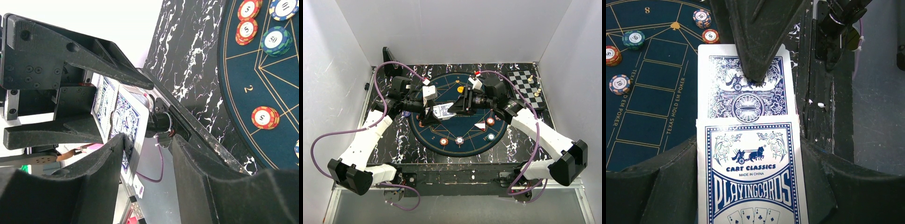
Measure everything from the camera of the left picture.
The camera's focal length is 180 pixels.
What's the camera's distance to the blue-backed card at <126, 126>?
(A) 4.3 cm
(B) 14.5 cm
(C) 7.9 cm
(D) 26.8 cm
B
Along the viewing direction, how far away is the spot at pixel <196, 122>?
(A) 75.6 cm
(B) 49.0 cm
B
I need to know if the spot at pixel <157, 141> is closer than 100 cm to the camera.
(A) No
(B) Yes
B
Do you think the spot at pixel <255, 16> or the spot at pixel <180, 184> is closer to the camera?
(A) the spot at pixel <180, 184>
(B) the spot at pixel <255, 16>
A
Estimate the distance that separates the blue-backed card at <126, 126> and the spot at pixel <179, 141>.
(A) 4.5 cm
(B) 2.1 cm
A
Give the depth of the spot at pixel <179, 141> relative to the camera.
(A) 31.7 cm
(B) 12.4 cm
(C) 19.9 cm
B
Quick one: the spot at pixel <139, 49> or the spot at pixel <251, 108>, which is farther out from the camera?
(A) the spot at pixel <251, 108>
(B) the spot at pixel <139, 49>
B
